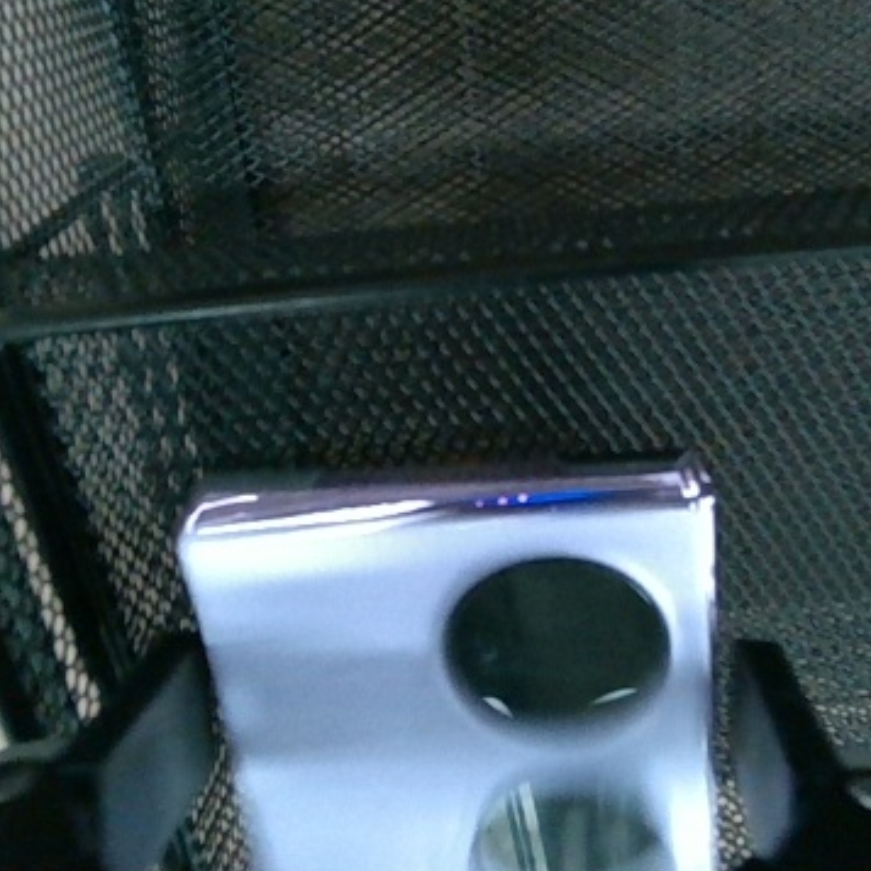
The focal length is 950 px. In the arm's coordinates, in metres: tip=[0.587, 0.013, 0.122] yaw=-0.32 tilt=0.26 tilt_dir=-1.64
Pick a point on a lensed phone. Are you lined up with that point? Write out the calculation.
Lensed phone: at (452, 711)
Spot straight below the gripper: (480, 664)
Gap right in the image ≈ -0.004 m
Gap up in the image ≈ 0.012 m, ignoring height (the point only appears below the landing spot because of the viewpoint)
Image right, in the arm's axes = (cos(yaw), sin(yaw)) = (cos(-0.32), sin(-0.32)) = (0.949, -0.315)
Image up, in the arm's axes = (-sin(yaw), cos(yaw)) = (0.315, 0.949)
Move = gap right × image right + gap up × image up = -0.004 × (0.949, -0.315) + 0.012 × (0.315, 0.949) = (0.000, 0.013) m
Target = tip + move = (0.587, 0.013) + (0.000, 0.013) = (0.587, 0.026) m
Length of the move = √(0.000² + 0.013²) = 0.013 m
Lined up (within 0.02 m)? 0.013 < 0.02, so yes
